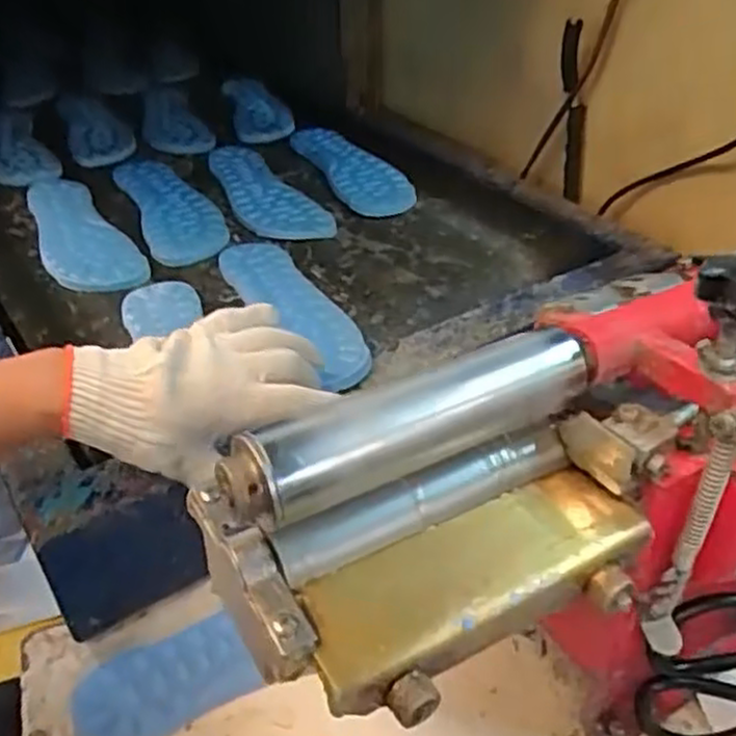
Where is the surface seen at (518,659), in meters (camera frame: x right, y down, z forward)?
(0.098, 0.191, 0.503)

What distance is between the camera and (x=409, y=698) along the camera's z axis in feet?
0.92

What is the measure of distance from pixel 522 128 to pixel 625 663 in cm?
76.0

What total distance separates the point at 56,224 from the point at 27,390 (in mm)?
404

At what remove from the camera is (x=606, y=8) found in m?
0.74

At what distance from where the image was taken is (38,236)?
747 millimetres

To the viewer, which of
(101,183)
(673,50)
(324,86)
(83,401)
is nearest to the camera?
(83,401)

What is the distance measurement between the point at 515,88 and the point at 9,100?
0.68 metres

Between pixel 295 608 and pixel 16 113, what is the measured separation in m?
0.96

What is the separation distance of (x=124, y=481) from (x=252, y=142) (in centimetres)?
57.6

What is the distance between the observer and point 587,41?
775 mm

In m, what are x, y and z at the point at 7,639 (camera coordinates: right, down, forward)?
(-0.383, 0.289, 0.818)

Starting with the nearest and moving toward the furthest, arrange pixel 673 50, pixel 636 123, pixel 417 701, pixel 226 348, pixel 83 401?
pixel 417 701 < pixel 83 401 < pixel 226 348 < pixel 673 50 < pixel 636 123

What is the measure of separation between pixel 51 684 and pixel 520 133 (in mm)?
842

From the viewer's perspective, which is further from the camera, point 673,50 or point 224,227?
point 224,227

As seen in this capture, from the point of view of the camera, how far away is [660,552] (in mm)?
378

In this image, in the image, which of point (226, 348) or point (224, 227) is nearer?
point (226, 348)

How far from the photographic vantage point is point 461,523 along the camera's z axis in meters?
0.34

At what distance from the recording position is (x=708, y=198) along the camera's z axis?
0.72 m

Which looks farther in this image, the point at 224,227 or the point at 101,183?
the point at 101,183

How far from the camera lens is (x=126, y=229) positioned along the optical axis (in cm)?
75.4

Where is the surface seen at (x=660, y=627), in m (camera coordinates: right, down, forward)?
(0.153, 0.135, 0.402)

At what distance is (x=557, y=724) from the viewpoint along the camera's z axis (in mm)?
469
